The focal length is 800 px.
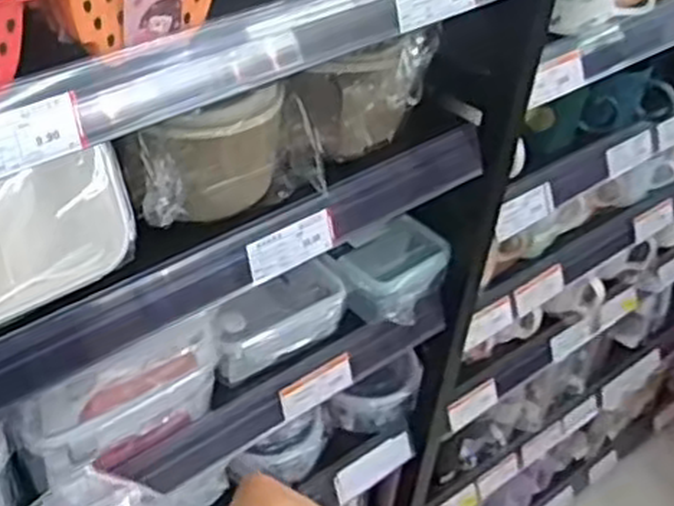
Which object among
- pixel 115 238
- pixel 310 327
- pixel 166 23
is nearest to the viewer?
pixel 166 23

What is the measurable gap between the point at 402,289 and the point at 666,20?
0.454 metres

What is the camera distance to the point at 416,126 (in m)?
0.887

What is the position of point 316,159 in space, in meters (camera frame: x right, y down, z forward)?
(-0.019, -0.081, 0.703)

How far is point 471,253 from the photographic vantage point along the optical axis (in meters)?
0.961

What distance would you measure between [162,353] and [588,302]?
833mm

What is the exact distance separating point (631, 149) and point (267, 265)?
0.623 m

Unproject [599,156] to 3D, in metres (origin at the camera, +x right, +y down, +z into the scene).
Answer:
(0.319, -0.127, 1.089)

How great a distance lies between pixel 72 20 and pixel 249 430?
1.733 ft

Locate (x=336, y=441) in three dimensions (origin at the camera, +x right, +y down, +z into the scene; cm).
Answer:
(-0.9, 23.9, 110.9)

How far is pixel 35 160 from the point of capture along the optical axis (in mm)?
472

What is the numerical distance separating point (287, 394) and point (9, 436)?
1.063 feet

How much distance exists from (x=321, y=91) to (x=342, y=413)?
0.540 metres

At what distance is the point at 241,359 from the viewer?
2.811ft

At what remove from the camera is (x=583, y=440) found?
6.334 ft

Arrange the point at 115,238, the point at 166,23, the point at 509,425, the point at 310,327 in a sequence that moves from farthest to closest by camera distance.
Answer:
the point at 509,425 → the point at 310,327 → the point at 115,238 → the point at 166,23

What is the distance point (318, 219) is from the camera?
740mm

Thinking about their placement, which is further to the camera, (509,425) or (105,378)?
(509,425)

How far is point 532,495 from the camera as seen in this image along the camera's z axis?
1833 mm

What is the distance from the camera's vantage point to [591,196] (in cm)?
122.6

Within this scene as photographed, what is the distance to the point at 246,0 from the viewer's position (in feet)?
2.319

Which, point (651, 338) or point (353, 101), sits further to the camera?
point (651, 338)
